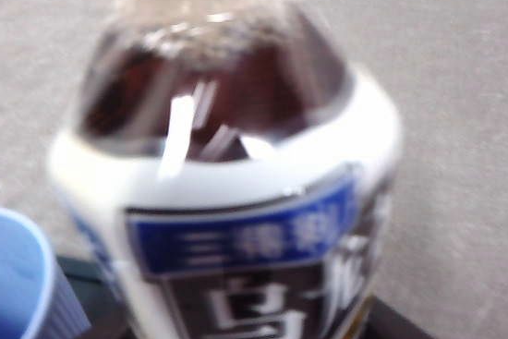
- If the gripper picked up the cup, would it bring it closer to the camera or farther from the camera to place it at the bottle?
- Closer.
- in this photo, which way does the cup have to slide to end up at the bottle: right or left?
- Right.
